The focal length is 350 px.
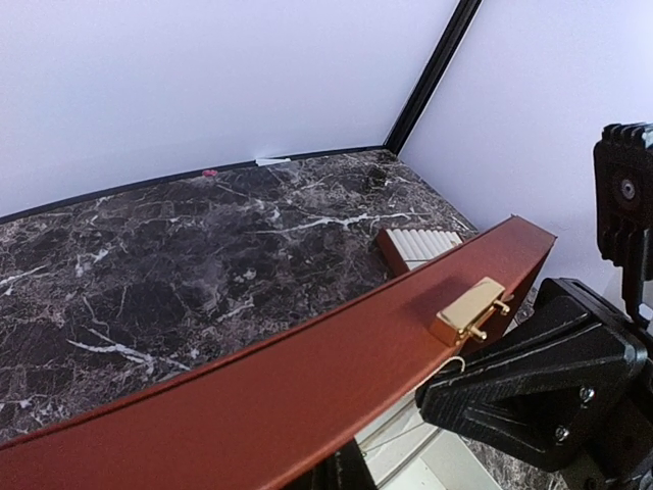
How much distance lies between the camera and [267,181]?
486 mm

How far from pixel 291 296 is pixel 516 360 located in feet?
0.893

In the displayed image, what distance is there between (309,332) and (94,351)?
0.833 feet

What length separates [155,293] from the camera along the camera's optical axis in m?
0.304

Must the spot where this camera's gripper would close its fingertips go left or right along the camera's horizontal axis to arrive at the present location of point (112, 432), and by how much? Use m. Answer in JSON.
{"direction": "left", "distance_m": 0.040}

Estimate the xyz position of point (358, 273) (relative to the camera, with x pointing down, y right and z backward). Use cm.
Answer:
(3.2, 4.9, -42.1)

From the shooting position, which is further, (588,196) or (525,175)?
(525,175)

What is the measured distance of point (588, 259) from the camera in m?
0.524

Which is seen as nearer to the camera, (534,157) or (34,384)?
(34,384)

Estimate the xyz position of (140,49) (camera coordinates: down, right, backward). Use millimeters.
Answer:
(-208, -188, -298)

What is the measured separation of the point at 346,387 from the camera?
0.069m

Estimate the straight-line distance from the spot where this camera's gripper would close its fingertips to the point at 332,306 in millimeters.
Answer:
279

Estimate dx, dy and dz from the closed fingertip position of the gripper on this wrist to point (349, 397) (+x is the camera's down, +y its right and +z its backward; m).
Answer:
(-0.023, 0.004, 0.025)

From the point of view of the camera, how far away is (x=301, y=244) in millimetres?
421

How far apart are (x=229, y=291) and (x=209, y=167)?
0.235 m

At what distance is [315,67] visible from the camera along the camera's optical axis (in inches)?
18.91

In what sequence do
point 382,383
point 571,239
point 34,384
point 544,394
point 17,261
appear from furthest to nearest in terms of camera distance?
point 571,239
point 17,261
point 34,384
point 544,394
point 382,383

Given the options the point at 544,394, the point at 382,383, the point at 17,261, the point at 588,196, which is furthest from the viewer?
the point at 588,196

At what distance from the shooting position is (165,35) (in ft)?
1.002

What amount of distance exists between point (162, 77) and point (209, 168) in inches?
6.83

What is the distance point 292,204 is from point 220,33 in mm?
241

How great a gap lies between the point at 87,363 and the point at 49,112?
0.836 ft

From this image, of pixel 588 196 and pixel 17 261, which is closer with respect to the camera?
pixel 17 261

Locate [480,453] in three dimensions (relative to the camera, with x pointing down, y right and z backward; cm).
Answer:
(21.4, 16.8, -29.2)

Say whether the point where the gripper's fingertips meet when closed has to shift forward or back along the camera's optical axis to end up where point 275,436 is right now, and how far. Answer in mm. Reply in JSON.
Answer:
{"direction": "back", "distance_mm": 34}

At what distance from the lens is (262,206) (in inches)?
17.45

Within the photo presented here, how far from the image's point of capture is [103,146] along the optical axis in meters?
0.348
